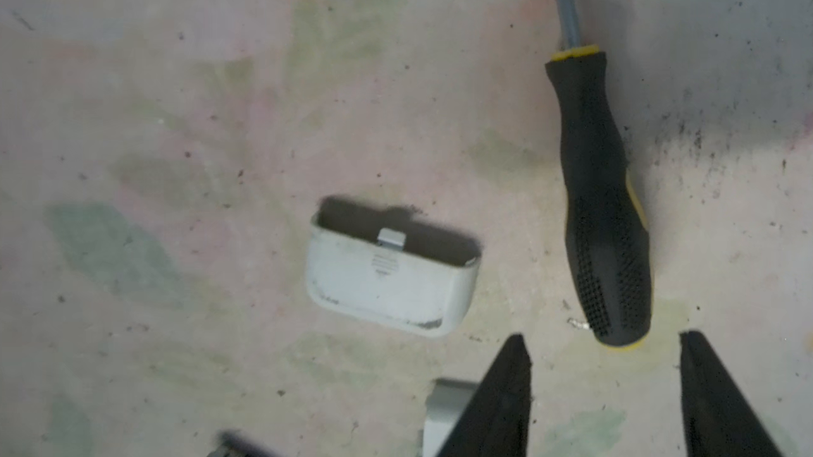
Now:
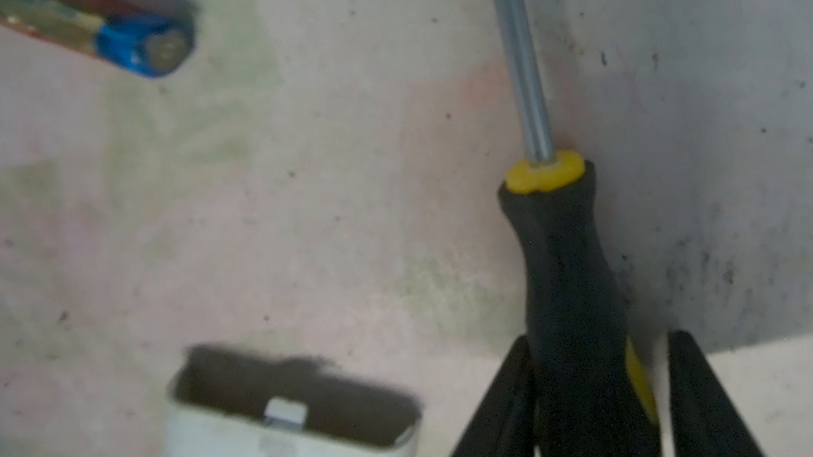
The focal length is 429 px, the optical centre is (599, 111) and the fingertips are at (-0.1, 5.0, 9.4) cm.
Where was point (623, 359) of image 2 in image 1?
[625, 179]
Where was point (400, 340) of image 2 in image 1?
[469, 193]
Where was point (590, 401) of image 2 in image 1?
[603, 203]
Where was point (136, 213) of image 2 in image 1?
[301, 95]
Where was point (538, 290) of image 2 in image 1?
[569, 127]
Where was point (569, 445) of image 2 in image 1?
[588, 234]
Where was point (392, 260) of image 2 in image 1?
[468, 130]
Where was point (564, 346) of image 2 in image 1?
[585, 161]
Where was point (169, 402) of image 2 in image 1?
[314, 227]
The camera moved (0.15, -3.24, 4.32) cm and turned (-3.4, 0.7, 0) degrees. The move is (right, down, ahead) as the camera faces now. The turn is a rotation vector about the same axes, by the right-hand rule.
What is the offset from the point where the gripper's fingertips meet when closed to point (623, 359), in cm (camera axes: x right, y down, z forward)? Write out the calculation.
Match in image 1: (625, 179)
Lens distortion: small
With the camera's turn undone = (625, 179) rotated by (3.4, -0.7, 0) degrees = (620, 153)
Parallax in y = 153 - 359 = -206 px
Pixels from centre = 153 - 111 = 42 px
Depth = (focal length * move down - pixels from centre * move ahead) / parallax = (429 * (-3.24) - 42 * 4.32) / (-206) = (-1389.96 - 181.44) / (-206) = -1571.4 / (-206) = 7.6 cm
Right of the camera ≈ 0.4 cm
Down from the camera ≈ 4.1 cm
From the fingertips = (right, down, depth) - fingertips = (0.4, 4.1, 7.6) - (-0.1, 5.0, 9.4) = (0.5, -0.9, -1.8) cm
If I closed now, would that point be between the fingertips? maybe
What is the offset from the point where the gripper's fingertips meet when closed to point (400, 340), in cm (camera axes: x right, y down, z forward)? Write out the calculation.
Match in image 1: (469, 193)
Lens distortion: small
With the camera's turn undone = (469, 193) rotated by (3.4, -0.7, 0) degrees = (465, 167)
Parallax in y = 167 - 340 = -173 px
Pixels from centre = 167 - 111 = 56 px
Depth = (focal length * move down - pixels from centre * move ahead) / parallax = (429 * (-3.24) - 56 * 4.32) / (-173) = (-1389.96 - 241.92) / (-173) = -1631.88 / (-173) = 9.4 cm
Right of the camera ≈ -4.4 cm
Down from the camera ≈ 4.7 cm
From the fingertips = (right, down, depth) - fingertips = (-4.4, 4.7, 9.4) - (-0.1, 5.0, 9.4) = (-4.3, -0.3, 0.0) cm
If I closed now, would that point be between the fingertips? maybe
